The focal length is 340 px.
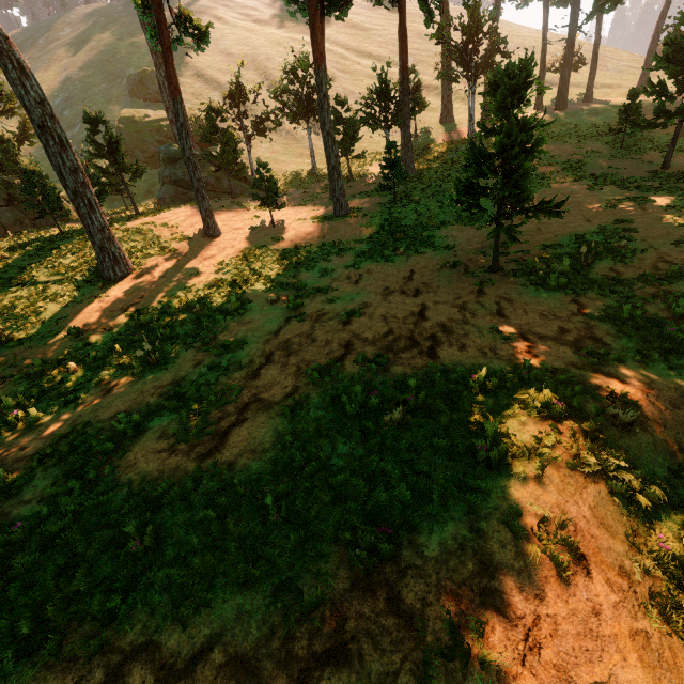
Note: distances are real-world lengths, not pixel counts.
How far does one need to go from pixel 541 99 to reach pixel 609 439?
1644 inches

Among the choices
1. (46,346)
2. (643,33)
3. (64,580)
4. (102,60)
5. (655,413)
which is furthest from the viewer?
(643,33)

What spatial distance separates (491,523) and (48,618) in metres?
5.75

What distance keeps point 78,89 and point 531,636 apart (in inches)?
2671

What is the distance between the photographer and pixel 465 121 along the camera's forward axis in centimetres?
3550

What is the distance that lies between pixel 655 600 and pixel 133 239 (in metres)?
21.5

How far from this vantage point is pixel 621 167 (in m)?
22.6

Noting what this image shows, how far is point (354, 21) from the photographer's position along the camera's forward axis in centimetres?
5919

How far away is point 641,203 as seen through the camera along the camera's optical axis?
15.8m

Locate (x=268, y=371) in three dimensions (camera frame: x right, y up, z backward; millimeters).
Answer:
(-1801, -723, -8414)

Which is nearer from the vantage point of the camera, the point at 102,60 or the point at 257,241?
the point at 257,241

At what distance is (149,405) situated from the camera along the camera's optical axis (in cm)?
814

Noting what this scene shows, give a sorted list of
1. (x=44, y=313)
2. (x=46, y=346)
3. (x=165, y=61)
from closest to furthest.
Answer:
(x=46, y=346) < (x=44, y=313) < (x=165, y=61)

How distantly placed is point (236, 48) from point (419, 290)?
5989cm

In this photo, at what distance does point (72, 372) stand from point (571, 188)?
84.5ft

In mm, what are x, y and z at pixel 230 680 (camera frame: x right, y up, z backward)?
(-1148, -3477, -3516)

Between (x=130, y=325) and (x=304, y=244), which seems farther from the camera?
(x=304, y=244)

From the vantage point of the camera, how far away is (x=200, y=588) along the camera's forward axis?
14.0ft

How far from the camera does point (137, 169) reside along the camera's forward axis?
897 inches

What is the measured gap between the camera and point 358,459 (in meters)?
5.52

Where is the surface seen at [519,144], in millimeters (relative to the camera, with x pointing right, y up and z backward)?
(5215, 5779, -10023)

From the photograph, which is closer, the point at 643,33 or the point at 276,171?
the point at 276,171

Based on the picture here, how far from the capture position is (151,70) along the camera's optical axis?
4150 centimetres
